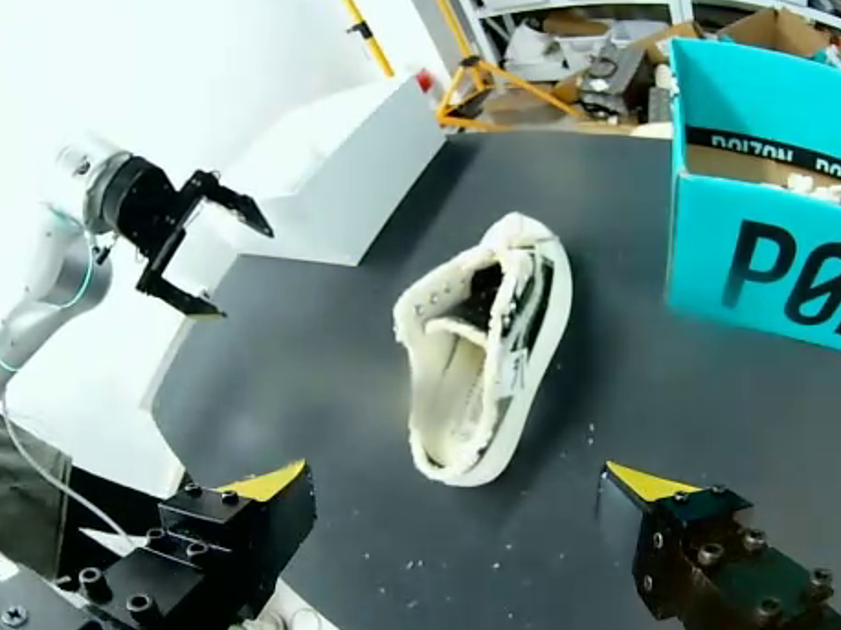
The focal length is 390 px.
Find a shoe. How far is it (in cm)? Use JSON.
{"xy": [487, 338], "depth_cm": 28.0}
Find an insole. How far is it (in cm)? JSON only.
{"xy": [450, 417], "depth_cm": 31.4}
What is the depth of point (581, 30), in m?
1.651
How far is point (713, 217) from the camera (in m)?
0.209
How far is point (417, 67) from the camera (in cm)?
194.0
